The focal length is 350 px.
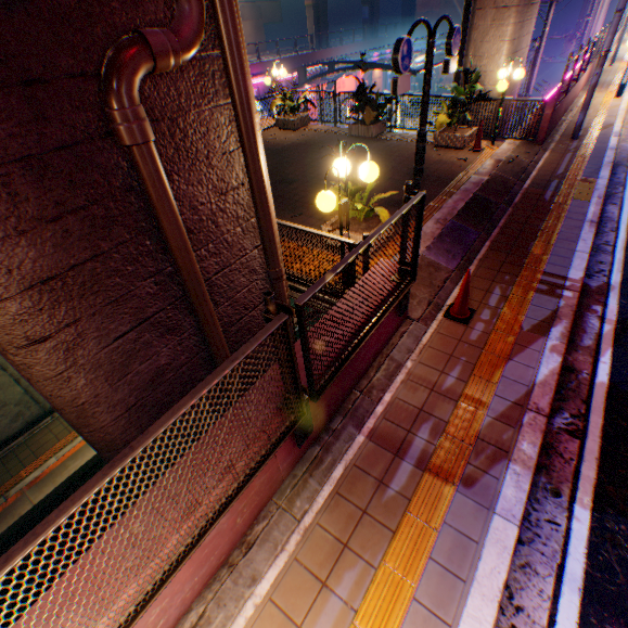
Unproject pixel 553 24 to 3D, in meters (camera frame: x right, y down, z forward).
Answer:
(49.14, -59.34, 68.16)

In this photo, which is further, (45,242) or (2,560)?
(45,242)

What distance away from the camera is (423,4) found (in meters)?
43.3

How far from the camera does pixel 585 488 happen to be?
361 cm

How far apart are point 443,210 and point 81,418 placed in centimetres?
744

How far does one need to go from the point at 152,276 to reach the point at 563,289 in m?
6.19

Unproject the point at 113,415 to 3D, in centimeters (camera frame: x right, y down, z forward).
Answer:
(-200, 102, 357)

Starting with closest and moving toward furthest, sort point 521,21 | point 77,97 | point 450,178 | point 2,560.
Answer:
point 2,560 → point 77,97 → point 450,178 → point 521,21

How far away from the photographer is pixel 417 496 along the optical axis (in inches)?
139

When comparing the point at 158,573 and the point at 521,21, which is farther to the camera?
the point at 521,21

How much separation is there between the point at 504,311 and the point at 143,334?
5.09 m

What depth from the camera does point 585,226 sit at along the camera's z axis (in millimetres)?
7108

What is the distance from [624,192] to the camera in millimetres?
8550

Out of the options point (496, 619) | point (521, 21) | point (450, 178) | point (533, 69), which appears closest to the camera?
point (496, 619)

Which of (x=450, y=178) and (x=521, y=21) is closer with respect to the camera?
(x=450, y=178)

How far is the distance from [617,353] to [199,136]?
6093 millimetres

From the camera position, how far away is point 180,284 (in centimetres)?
364

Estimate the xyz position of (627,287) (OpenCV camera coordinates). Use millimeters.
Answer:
(5478, -459, 5865)

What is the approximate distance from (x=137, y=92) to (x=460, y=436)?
4.41m

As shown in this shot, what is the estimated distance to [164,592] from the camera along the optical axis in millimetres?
2661

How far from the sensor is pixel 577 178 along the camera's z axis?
8.90 meters

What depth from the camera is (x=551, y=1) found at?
14.6m

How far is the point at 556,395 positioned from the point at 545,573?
6.98 feet
